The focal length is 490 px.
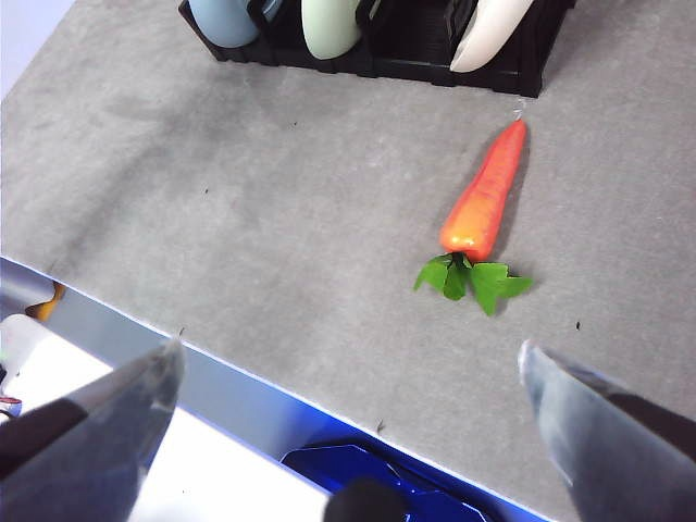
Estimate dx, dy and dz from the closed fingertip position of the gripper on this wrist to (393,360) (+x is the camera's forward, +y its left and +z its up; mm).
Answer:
(259, -29, -55)

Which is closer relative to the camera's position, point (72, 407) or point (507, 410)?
point (72, 407)

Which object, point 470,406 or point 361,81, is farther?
point 361,81

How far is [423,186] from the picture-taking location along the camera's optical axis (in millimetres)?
447

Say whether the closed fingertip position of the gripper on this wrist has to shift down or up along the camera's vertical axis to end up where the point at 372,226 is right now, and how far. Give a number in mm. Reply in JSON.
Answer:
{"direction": "up", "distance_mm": 56}

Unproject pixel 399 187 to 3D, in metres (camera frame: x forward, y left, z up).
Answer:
(0.455, -0.040, 0.067)

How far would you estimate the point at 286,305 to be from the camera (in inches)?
17.60

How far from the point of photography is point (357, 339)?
1.346 ft

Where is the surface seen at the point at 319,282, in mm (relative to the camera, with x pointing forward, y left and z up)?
(444, 34, -21)

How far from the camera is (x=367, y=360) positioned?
0.400m

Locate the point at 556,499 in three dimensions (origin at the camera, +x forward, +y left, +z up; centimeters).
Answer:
(31.8, -12.8, -15.5)

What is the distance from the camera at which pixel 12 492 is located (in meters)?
0.072

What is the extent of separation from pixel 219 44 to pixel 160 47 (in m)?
0.197

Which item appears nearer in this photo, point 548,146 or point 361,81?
point 548,146

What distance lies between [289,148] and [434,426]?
1.043ft

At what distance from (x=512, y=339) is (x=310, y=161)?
26.8 centimetres

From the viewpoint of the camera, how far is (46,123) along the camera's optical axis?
0.716 m

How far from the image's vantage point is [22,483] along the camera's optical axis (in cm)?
7.4

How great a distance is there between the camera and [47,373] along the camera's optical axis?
0.513 metres

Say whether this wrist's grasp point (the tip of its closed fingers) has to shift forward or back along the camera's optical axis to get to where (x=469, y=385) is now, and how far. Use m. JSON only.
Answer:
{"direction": "forward", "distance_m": 0.231}

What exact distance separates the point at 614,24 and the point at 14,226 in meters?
0.726

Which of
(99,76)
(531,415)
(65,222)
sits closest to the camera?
(531,415)

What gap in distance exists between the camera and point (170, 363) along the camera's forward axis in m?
0.118

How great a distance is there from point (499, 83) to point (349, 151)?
153 mm

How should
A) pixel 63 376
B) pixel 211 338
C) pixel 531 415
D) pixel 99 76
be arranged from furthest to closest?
pixel 99 76, pixel 63 376, pixel 211 338, pixel 531 415

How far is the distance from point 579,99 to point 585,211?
0.109 meters

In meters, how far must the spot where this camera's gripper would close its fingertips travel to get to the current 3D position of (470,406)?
0.253
